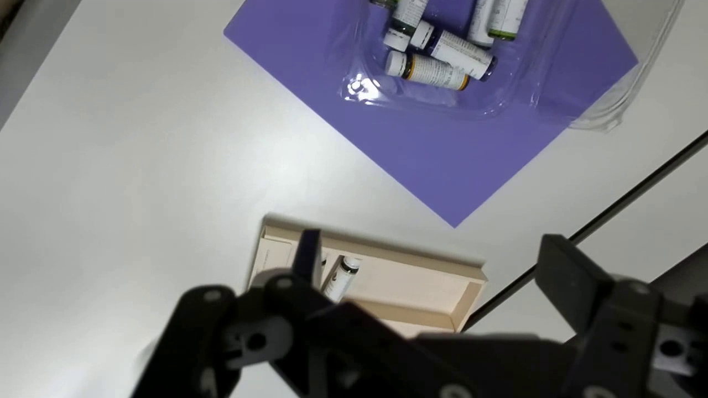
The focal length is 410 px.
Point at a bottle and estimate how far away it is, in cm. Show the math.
Pixel: (441, 45)
Edge pixels: (415, 32), (493, 70)
Span in the image = √((493 − 415)² + (70 − 32)²) = 87 px
Real span ≈ 7.8 cm
Distance = focal length × real span / span in the image = 410 × 7.8 / 87 = 36.8 cm
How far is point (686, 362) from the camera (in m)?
0.113
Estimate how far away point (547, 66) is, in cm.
41.4
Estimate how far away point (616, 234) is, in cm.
54.1
